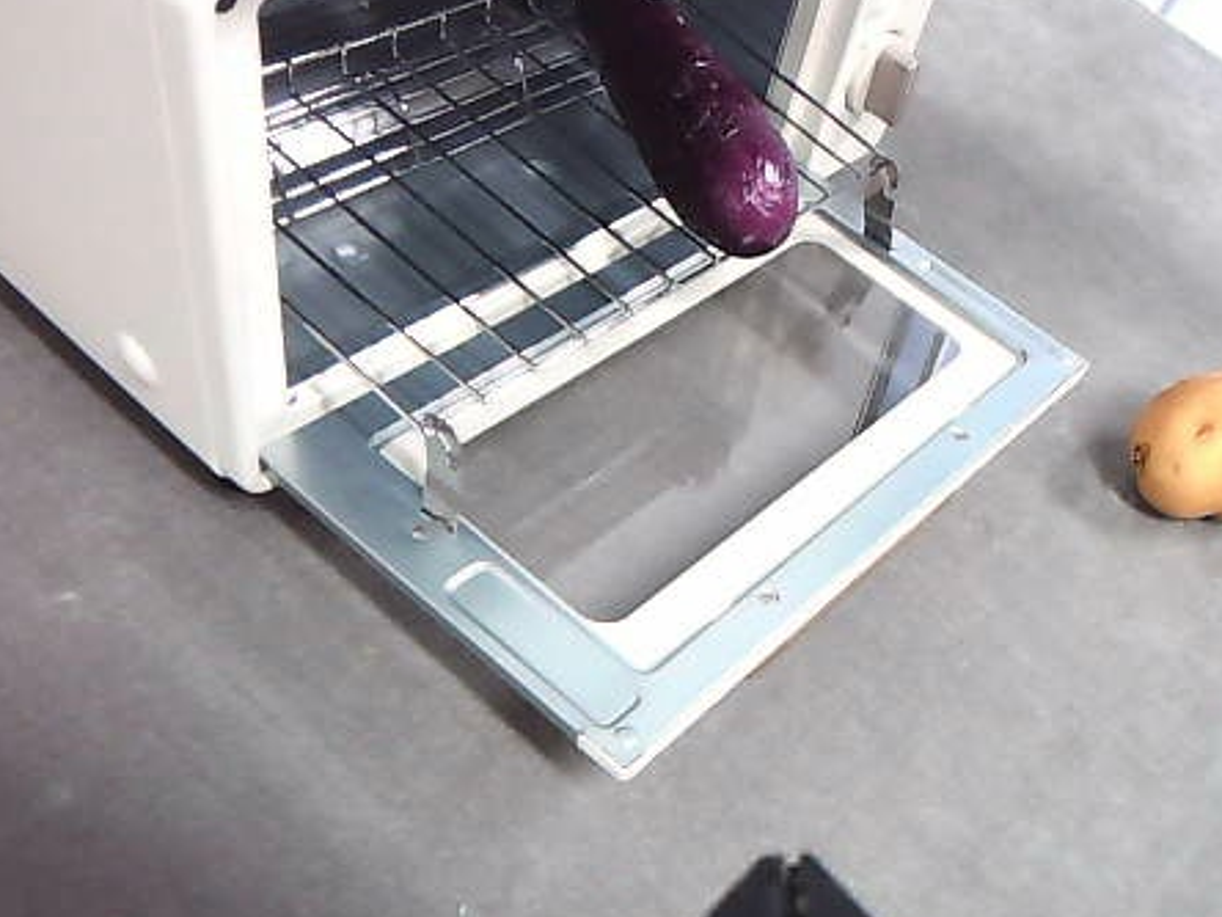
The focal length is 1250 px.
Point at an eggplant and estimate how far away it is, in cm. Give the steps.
Pixel: (705, 136)
Edge pixels: (635, 139), (741, 81)
Span in pixels = √((741 − 635)² + (139 − 81)²) = 121 px
Physical span ≈ 4.2 cm
Distance from the camera = focal length × physical span ÷ span in pixels = 1250 × 4.2 ÷ 121 = 43.4 cm
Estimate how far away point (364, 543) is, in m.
0.391
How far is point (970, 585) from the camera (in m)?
0.509
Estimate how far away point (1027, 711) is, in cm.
48.0
